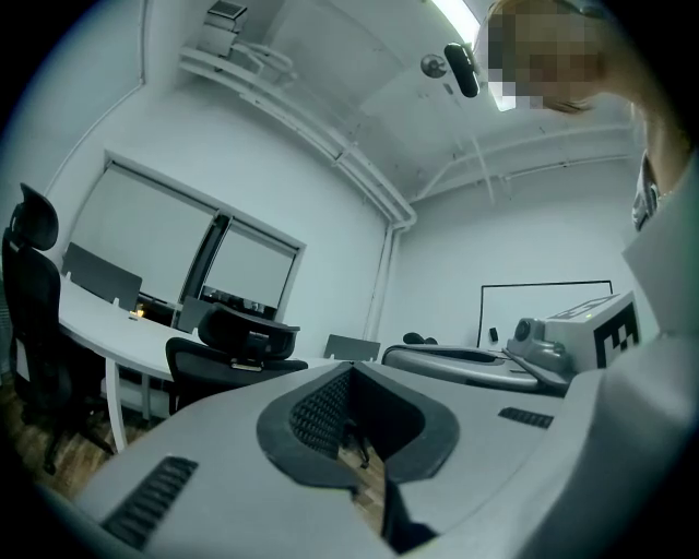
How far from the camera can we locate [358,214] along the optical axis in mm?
1976

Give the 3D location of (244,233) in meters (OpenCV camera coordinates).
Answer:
(-0.926, -0.431, 1.300)

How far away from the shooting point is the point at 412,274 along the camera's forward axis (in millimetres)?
2106

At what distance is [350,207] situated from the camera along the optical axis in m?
1.888

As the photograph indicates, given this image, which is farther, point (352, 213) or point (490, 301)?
point (352, 213)

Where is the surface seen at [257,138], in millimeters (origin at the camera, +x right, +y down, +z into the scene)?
(-879, -1389, 1176)

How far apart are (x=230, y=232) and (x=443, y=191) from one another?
9.394 ft

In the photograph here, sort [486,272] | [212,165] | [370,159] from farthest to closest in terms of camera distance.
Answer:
[370,159]
[486,272]
[212,165]

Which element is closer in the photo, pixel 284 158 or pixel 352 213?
pixel 284 158

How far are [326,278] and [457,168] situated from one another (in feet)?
7.592

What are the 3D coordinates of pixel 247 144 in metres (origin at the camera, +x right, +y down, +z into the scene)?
(-0.931, -1.267, 1.124)

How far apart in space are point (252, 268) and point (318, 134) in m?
1.428

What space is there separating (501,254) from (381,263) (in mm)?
1443

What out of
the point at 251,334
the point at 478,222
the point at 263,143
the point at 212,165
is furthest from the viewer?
the point at 478,222

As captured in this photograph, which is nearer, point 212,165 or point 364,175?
point 212,165

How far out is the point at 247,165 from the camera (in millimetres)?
1144

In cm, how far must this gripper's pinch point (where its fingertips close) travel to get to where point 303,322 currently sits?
142.1

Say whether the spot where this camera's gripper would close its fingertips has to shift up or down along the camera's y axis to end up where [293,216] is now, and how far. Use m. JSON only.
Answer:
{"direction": "up", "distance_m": 0.651}

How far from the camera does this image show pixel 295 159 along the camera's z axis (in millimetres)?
1446

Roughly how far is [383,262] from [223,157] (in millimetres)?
2094

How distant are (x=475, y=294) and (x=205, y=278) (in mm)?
2530

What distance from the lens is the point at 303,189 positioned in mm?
1499

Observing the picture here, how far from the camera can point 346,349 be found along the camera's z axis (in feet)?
5.126

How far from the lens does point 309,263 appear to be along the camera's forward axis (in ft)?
4.968

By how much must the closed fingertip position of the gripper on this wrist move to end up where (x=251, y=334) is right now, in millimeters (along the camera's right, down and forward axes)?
(-270, 92, 291)

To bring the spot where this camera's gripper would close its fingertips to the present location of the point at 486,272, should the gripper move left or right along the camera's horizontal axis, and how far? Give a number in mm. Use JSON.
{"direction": "right", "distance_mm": 1484}

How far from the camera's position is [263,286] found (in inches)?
55.23
